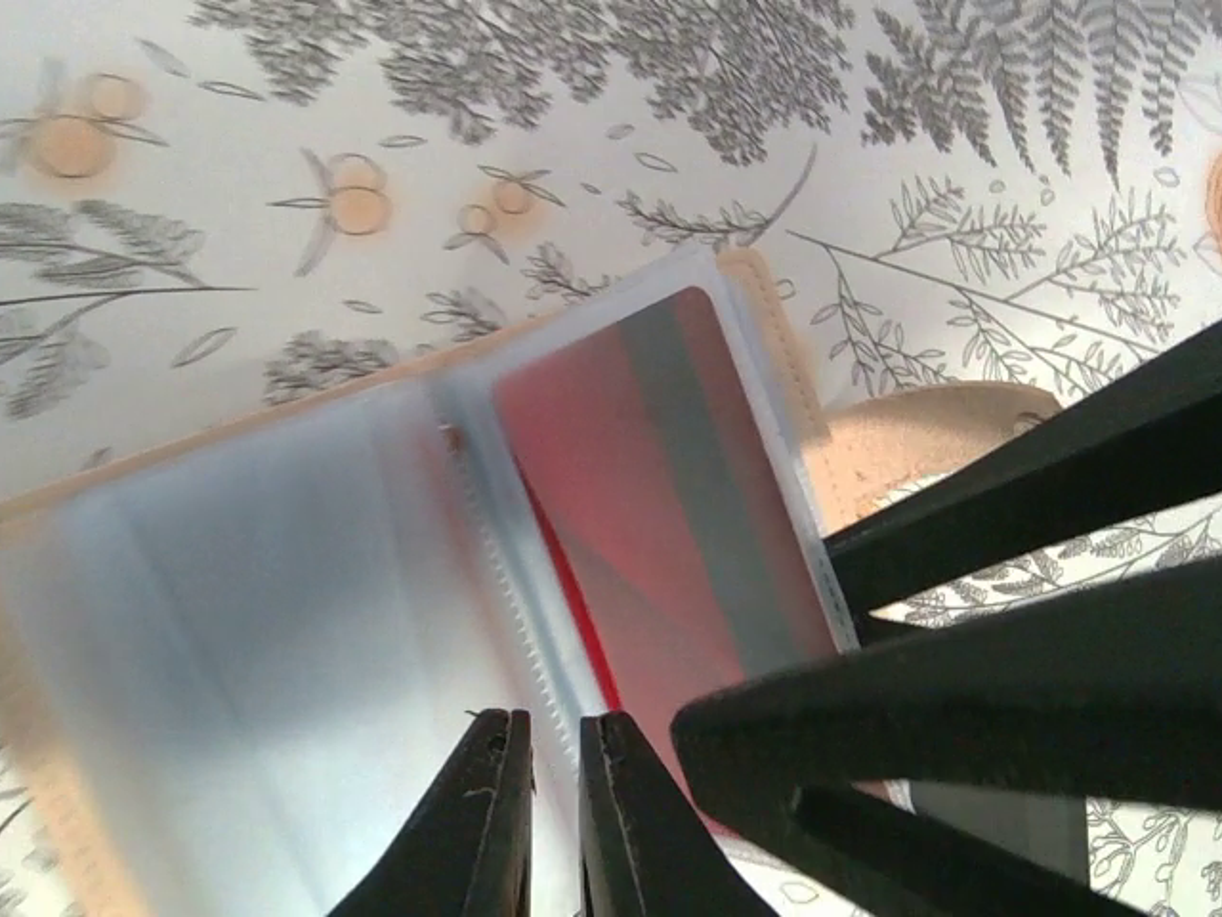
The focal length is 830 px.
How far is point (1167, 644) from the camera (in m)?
0.06
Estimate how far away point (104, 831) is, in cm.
13.1
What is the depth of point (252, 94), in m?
0.15
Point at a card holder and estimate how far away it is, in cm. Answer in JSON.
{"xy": [508, 530], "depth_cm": 15.5}
